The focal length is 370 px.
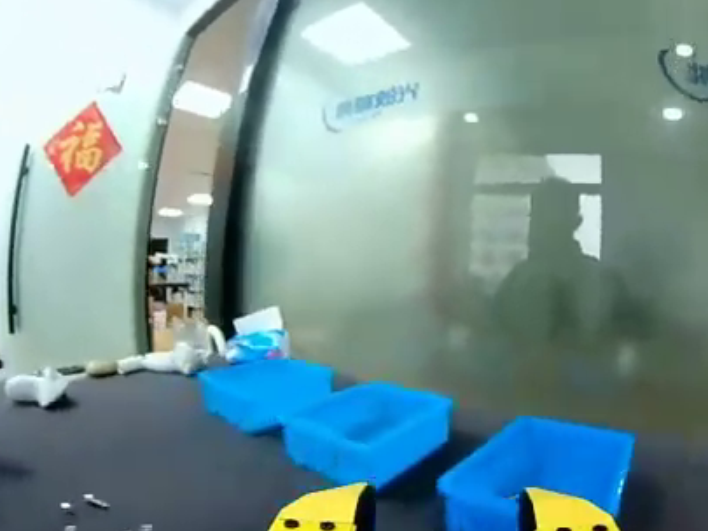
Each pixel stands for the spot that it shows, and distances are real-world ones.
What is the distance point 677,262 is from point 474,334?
0.313m

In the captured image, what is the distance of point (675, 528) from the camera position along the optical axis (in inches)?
5.89

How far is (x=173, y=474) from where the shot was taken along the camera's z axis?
11.48 inches

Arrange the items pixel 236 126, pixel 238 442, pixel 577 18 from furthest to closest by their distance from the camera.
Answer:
pixel 236 126 → pixel 577 18 → pixel 238 442

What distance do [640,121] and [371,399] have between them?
523 mm

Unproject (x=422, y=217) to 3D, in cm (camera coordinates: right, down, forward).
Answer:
(10.9, -7.9, 59.5)

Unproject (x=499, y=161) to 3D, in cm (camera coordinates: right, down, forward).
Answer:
(20.8, -16.2, 51.0)

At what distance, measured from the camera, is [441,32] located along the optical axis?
595 mm

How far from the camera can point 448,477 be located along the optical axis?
8.73 inches

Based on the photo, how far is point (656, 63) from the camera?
345 millimetres

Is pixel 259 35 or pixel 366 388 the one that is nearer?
pixel 366 388

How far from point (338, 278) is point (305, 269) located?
0.333ft

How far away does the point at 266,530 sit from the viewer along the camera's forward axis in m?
0.225

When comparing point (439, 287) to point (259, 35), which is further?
point (259, 35)

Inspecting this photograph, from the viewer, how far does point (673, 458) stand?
0.257 m

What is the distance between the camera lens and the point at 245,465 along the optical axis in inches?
12.84

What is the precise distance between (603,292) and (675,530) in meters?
0.318

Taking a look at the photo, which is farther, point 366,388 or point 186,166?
point 186,166

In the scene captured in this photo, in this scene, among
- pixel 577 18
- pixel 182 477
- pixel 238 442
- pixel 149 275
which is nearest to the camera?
pixel 182 477

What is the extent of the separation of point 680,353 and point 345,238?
0.592 metres

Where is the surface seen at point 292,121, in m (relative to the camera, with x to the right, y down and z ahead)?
(-0.164, -0.352, 0.859)

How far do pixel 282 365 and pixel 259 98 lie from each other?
761mm

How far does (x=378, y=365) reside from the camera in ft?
2.115
